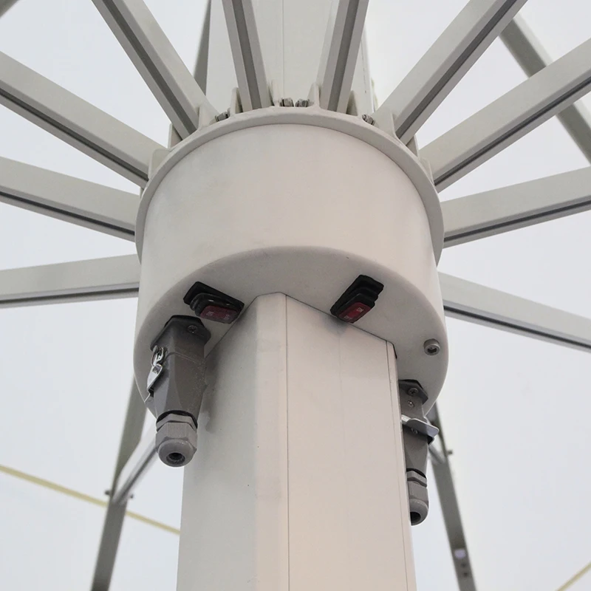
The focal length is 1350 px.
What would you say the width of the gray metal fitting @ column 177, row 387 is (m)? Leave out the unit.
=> 0.04
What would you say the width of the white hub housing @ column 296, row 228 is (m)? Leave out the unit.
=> 0.23
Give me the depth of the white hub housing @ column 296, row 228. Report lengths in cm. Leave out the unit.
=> 99
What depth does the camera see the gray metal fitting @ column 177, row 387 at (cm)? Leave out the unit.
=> 101
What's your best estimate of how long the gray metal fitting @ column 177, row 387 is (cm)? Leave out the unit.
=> 11
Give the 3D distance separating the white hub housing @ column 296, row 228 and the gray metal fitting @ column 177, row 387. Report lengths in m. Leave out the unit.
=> 0.15
